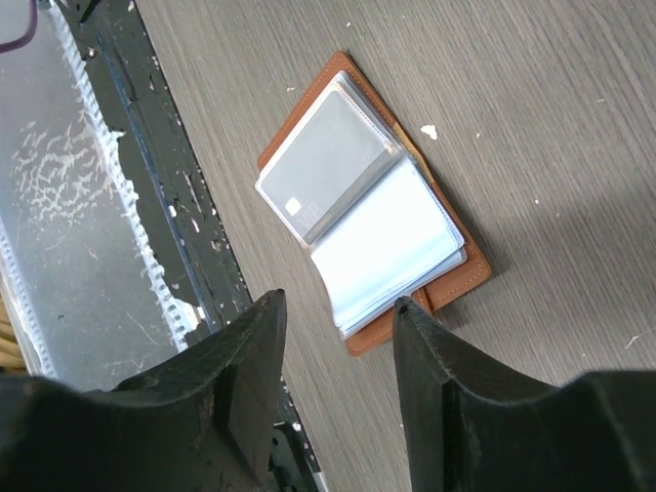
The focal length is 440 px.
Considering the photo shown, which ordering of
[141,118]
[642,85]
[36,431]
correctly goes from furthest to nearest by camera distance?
[141,118] > [642,85] > [36,431]

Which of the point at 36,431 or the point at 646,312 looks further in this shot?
the point at 646,312

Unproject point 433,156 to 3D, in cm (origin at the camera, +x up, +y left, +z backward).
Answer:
(4.9, -5.8, -24.2)

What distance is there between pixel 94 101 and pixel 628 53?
453 millimetres

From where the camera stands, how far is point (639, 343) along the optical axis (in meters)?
0.195

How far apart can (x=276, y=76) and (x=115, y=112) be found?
0.209 meters

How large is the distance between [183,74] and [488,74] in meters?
0.250

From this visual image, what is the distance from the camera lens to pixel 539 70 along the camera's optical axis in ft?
0.662

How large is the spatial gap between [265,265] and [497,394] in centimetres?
28.3

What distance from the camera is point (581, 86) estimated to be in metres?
0.192

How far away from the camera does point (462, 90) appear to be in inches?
8.89

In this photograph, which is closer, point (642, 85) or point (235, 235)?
point (642, 85)

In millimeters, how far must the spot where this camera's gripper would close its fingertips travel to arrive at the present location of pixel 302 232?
148

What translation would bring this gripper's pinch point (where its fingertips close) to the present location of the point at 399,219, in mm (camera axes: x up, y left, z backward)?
(34, -36, -94)

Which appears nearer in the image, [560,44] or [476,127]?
[560,44]

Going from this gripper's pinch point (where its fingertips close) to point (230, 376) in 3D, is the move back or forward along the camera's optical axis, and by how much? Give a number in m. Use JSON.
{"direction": "back", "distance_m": 0.068}

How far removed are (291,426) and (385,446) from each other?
9.0 cm

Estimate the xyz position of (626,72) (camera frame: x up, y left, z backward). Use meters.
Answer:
(0.074, -0.126, -0.181)

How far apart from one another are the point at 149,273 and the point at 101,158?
0.129m

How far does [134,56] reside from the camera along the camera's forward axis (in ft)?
1.311

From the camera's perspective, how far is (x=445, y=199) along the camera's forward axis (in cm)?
23.1

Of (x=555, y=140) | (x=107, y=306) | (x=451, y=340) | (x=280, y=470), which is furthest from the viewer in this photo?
(x=107, y=306)

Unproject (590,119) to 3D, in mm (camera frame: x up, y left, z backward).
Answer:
(56, -117, -192)

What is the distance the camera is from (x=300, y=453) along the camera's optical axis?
1.155 feet

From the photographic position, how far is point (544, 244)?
21.3 cm

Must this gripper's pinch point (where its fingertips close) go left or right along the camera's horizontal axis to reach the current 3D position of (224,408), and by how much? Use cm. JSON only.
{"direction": "left", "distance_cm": 2.0}

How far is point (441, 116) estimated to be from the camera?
23.5 cm
